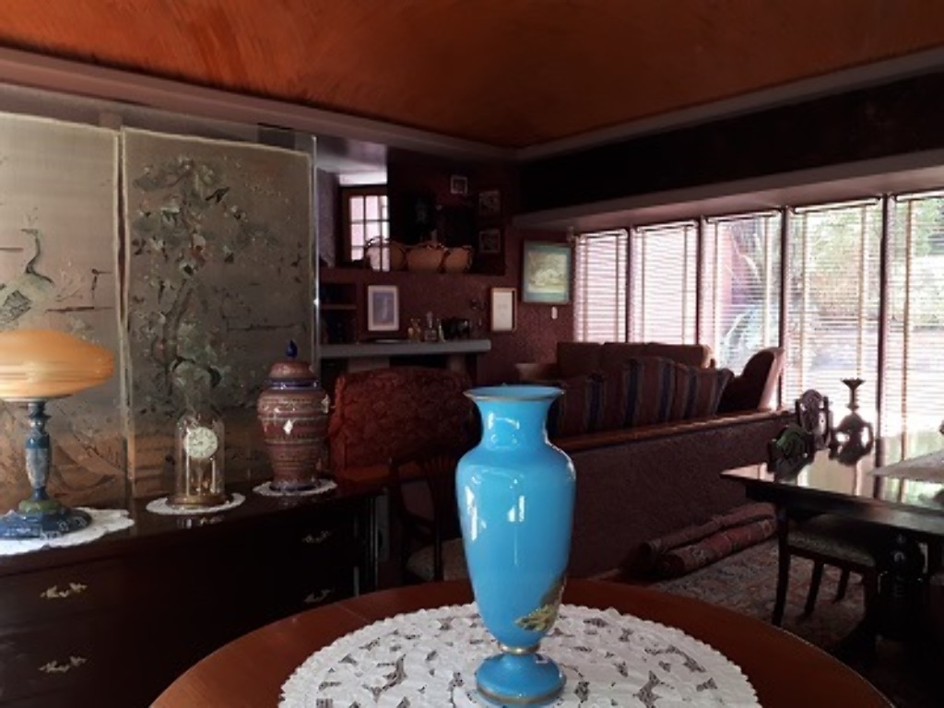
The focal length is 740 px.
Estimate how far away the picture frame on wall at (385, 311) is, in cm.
601.9
